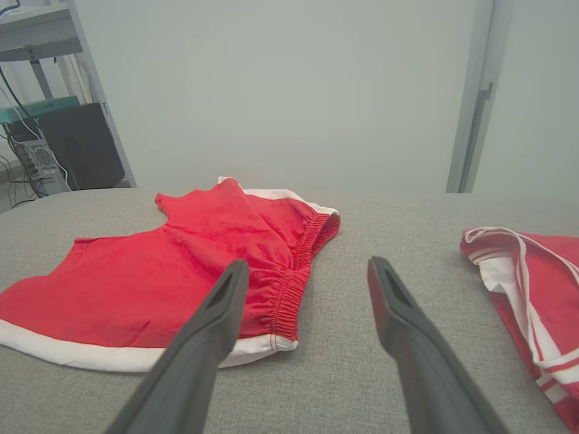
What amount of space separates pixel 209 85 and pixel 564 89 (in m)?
0.840

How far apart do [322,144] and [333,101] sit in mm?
108

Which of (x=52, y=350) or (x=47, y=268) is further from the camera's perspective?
(x=47, y=268)

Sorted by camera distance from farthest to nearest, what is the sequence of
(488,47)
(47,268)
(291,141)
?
(291,141)
(488,47)
(47,268)

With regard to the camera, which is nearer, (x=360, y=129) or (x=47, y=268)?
(x=47, y=268)

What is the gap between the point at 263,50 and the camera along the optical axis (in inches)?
29.85

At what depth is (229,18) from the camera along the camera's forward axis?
2.440 feet

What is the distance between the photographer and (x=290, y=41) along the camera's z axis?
0.736m

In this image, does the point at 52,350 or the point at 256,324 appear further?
the point at 52,350

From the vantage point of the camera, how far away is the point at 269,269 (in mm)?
247

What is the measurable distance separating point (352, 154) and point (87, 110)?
1.216m

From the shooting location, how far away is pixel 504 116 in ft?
2.214

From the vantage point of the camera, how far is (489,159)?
2.352 ft

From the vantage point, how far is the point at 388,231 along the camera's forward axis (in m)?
0.360

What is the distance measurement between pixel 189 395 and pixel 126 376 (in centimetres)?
21.2

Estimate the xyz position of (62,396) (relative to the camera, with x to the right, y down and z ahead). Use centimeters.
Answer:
(-17.3, 13.6, 21.9)

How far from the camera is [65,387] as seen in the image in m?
0.224

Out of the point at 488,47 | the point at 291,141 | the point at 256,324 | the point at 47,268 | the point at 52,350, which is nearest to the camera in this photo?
the point at 256,324

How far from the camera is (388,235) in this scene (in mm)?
352

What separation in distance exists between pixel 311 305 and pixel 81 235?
0.385m

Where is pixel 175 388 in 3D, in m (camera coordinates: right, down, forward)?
(-0.024, 0.036, 0.060)

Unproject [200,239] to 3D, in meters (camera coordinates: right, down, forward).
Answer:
(-0.103, 0.026, 0.352)

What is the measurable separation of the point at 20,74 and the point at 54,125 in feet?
1.868
